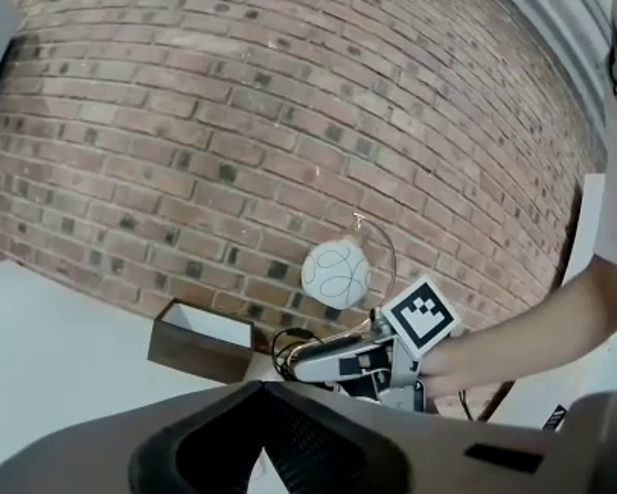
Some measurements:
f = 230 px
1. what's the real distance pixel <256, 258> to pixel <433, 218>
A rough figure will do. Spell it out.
four hundred ninety-five millimetres
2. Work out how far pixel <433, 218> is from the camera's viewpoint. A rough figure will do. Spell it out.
six hundred thirty-one millimetres
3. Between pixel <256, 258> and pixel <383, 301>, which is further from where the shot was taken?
pixel <383, 301>
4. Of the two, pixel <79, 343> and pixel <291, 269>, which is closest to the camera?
pixel <79, 343>
